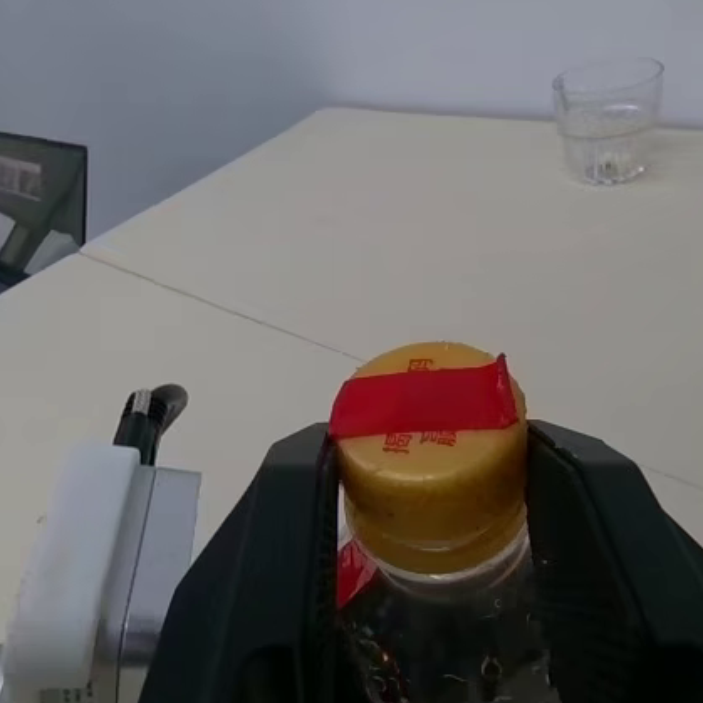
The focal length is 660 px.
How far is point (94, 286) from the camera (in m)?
0.61
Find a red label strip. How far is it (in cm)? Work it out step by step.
Position in the image: (448, 396)
Endpoints: (331, 419), (511, 390)
Apparent span = √((511 − 331)² + (419 − 390)²) = 182 px
Physical span ≈ 2.6 cm
Depth = focal length × physical span / apparent span = 660 × 2.6 / 182 = 9.4 cm
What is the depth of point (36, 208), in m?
0.94
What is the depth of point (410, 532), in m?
0.09
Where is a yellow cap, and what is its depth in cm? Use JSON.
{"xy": [433, 497], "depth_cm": 8.4}
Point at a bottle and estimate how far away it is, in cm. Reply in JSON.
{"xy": [445, 646], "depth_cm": 9.9}
